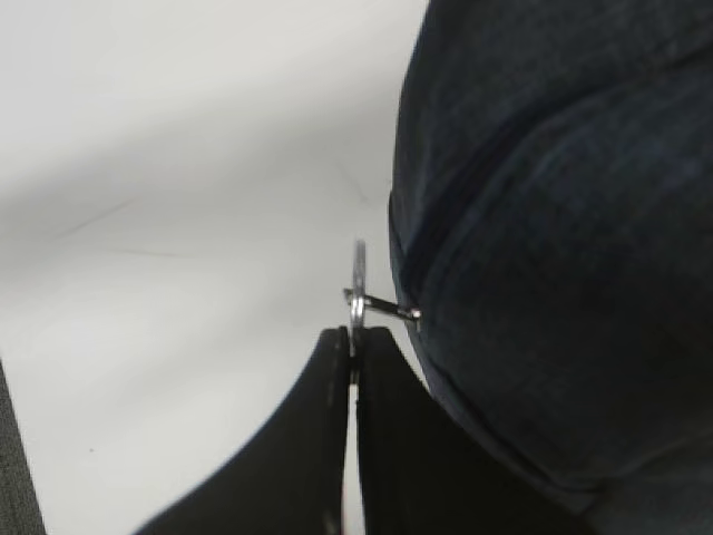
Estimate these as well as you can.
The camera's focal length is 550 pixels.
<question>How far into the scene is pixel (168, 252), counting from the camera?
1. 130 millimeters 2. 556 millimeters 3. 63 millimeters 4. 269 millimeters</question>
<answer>4</answer>
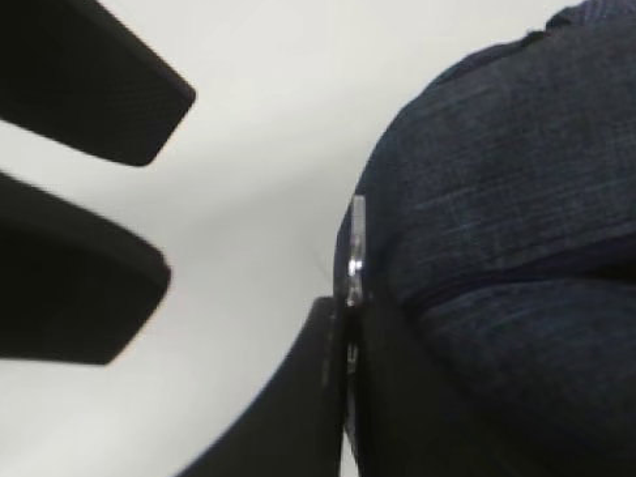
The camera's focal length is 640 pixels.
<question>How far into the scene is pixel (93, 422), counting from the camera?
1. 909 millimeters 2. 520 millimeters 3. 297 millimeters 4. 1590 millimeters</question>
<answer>3</answer>
